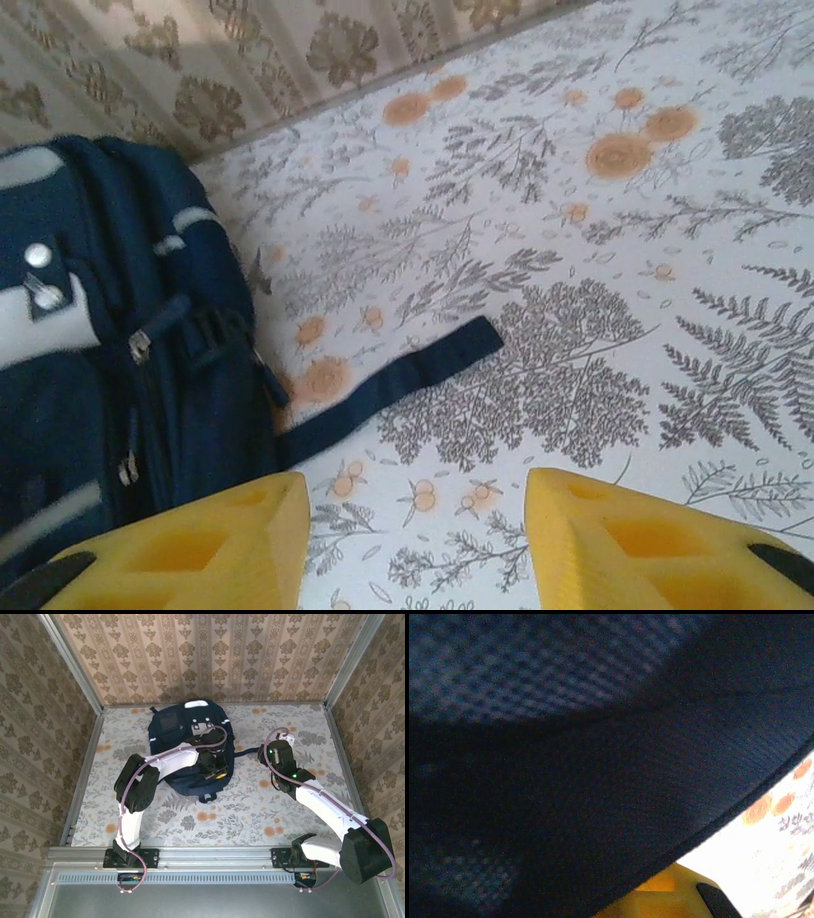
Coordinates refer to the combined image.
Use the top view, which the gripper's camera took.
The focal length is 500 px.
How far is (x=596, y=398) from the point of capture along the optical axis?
0.26 metres

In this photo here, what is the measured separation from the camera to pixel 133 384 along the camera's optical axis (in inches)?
9.87

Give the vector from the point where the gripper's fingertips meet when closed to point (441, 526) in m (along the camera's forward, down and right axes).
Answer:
(0.155, 0.076, 0.014)

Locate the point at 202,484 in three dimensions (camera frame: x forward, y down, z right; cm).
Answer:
(24.1, 8.8, -10.1)

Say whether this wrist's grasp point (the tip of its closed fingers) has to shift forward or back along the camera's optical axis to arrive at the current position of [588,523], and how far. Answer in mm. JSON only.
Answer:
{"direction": "back", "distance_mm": 24}

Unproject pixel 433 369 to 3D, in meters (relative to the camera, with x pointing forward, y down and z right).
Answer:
(0.291, 0.038, 0.013)

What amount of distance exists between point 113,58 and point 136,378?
0.32 metres

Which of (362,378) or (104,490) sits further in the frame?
(362,378)

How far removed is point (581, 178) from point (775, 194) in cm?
10.9

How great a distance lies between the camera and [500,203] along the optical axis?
1.111 feet

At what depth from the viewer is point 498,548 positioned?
0.774ft

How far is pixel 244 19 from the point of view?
41.6cm

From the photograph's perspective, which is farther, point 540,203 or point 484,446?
point 540,203

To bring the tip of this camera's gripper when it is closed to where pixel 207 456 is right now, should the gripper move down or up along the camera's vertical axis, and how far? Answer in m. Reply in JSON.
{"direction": "down", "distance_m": 0.040}

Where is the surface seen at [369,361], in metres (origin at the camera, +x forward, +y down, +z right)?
(0.308, 0.035, -0.026)

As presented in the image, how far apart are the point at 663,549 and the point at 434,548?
0.19 metres

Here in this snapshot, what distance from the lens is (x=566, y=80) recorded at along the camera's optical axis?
0.38 m

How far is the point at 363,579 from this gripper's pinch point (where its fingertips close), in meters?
0.19

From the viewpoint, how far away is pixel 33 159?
0.32 meters

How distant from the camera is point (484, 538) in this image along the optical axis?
0.24 meters

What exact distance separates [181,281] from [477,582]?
23.7 centimetres

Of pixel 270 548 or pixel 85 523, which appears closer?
pixel 270 548

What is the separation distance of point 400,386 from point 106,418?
0.488 feet

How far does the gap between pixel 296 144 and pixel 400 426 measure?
0.926 ft

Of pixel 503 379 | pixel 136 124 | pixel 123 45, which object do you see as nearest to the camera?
pixel 503 379

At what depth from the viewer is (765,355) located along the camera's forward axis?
242 millimetres

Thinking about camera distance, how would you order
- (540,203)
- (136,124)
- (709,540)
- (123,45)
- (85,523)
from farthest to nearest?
1. (136,124)
2. (123,45)
3. (540,203)
4. (85,523)
5. (709,540)
